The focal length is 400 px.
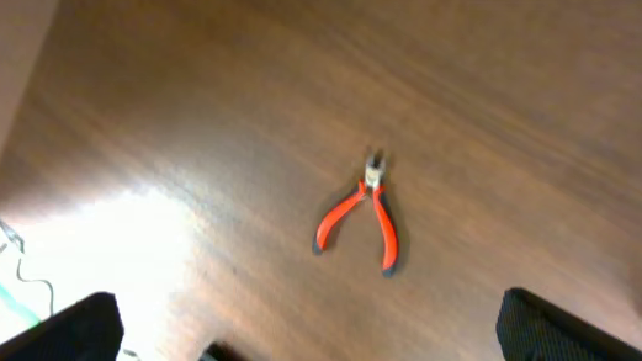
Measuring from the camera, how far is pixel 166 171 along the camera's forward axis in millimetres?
421

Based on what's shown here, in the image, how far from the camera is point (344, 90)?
0.362m

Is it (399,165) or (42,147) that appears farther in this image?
(42,147)

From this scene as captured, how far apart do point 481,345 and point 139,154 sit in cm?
38.5

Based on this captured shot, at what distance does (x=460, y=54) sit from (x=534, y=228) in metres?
0.156

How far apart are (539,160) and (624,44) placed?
105 millimetres

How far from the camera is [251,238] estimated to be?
0.402 meters

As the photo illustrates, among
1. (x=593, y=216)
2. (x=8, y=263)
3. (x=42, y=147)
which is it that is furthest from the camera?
(x=8, y=263)

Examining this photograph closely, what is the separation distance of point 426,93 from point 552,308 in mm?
285

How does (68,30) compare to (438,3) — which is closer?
(438,3)

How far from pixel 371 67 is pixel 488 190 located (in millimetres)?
146

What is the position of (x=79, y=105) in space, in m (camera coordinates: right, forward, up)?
(-0.275, 0.444, 0.086)

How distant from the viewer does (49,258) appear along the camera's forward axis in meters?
0.479

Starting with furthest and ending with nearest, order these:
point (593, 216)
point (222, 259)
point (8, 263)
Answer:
point (8, 263), point (222, 259), point (593, 216)

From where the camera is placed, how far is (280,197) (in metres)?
0.389

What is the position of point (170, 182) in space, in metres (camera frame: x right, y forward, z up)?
(-0.160, 0.421, -0.002)

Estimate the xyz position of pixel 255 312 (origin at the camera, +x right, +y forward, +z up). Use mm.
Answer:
(-67, 409, -134)

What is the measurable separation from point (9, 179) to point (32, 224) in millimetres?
65

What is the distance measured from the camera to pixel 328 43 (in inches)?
14.25

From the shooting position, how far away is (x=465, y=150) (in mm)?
341

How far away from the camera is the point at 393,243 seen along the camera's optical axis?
0.355 metres

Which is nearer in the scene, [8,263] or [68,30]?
[68,30]

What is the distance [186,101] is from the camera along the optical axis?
407 millimetres
